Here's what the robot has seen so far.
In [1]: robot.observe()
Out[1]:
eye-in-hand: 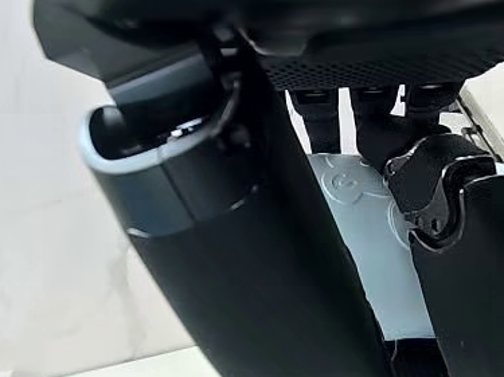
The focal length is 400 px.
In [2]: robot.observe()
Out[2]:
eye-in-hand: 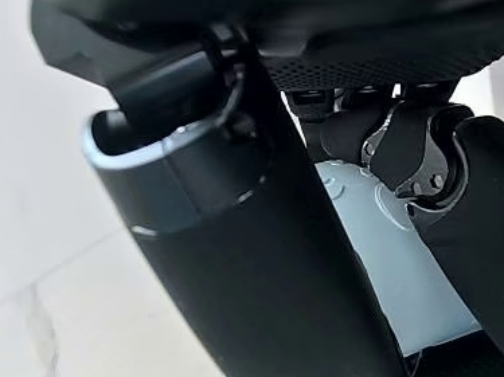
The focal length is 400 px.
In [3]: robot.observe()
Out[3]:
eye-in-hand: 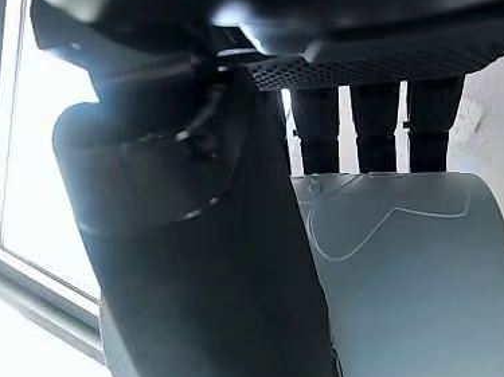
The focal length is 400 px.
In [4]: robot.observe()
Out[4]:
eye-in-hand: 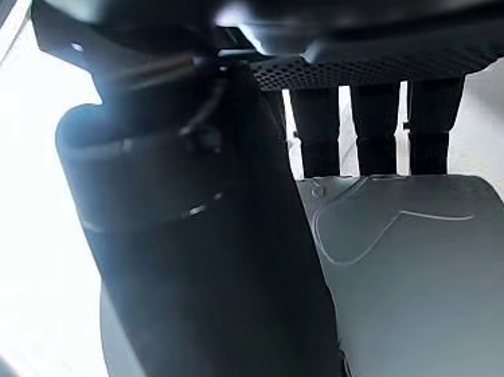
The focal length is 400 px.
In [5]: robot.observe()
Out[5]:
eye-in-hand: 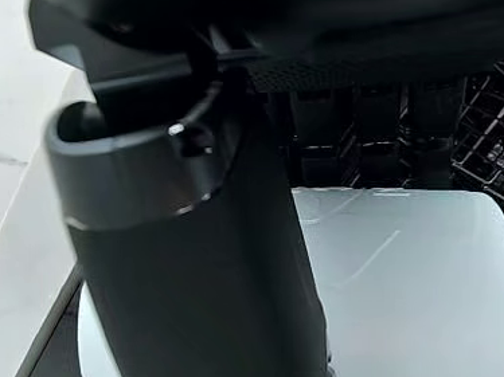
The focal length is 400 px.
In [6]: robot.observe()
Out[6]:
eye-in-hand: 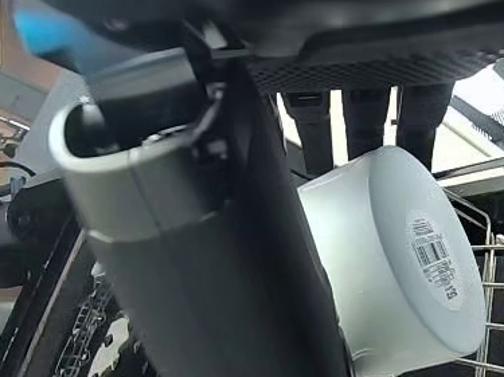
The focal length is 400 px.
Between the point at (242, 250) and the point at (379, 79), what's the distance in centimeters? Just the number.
4.6
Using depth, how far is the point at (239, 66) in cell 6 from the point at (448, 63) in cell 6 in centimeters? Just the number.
4.1
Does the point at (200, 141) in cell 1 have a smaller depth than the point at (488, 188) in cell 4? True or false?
True.
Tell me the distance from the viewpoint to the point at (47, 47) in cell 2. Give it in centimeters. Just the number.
7.0
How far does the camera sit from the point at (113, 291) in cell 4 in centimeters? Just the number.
7.5
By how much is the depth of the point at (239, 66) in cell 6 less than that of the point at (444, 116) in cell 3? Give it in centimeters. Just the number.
5.7
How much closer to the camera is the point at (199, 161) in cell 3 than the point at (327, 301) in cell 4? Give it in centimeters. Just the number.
2.2
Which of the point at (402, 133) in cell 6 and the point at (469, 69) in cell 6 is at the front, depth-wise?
point at (469, 69) in cell 6
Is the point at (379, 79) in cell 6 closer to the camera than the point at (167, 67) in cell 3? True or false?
False.
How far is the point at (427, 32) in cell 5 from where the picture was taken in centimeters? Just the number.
5.7
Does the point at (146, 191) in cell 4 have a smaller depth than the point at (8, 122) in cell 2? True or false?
True.
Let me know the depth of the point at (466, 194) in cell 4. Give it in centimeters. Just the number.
10.0
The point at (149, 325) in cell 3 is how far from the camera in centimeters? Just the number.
7.5
